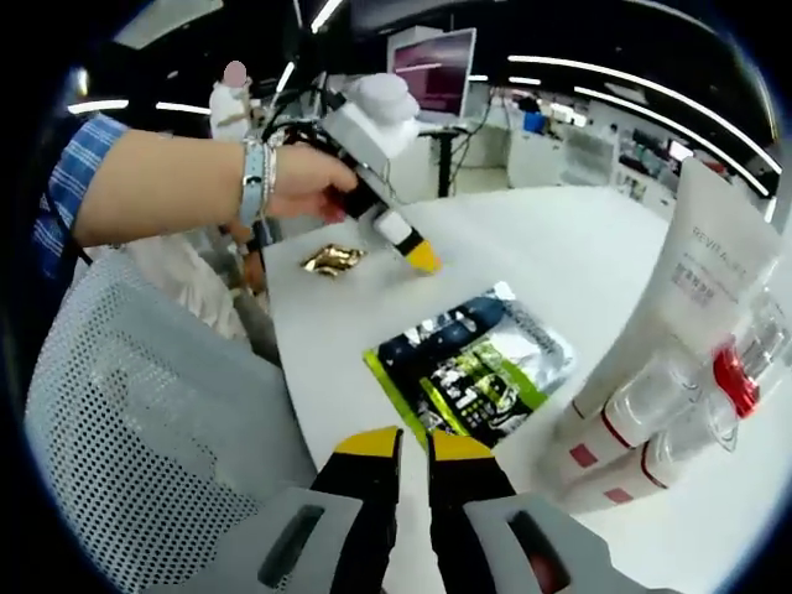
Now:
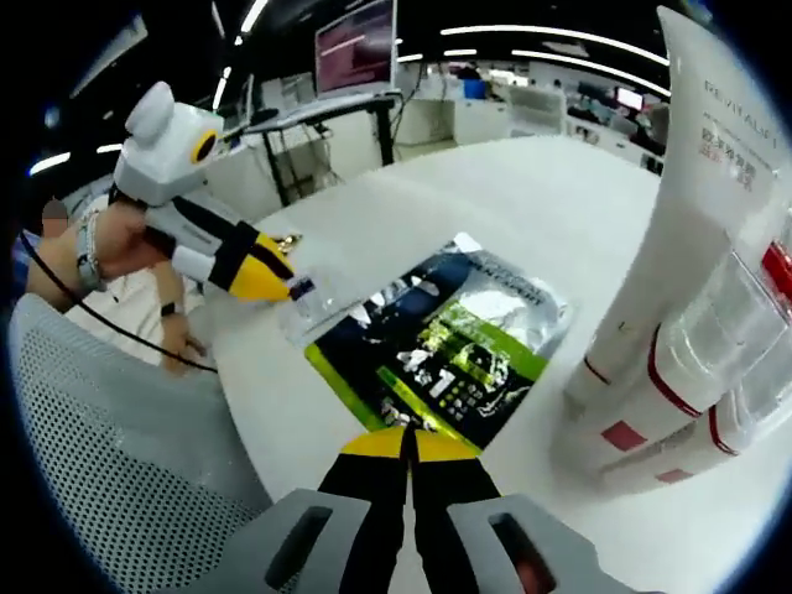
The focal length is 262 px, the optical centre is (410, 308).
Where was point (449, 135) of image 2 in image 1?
[503, 164]
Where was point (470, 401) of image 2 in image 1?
[484, 415]
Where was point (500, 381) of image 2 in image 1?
[508, 406]
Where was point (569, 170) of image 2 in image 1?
[608, 229]
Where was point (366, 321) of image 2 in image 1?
[416, 341]
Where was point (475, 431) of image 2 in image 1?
[484, 438]
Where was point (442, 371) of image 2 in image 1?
[468, 390]
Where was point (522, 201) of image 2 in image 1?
[558, 257]
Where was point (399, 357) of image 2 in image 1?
[437, 373]
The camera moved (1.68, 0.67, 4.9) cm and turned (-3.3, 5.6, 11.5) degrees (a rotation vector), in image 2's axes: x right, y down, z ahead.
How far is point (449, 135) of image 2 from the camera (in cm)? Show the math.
Match in image 1: (503, 164)
Lens distortion: too large to triangulate
Depth: about 289.4 cm
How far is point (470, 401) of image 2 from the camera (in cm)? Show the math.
Match in image 1: (484, 415)
Lens distortion: too large to triangulate
Depth: about 12.9 cm
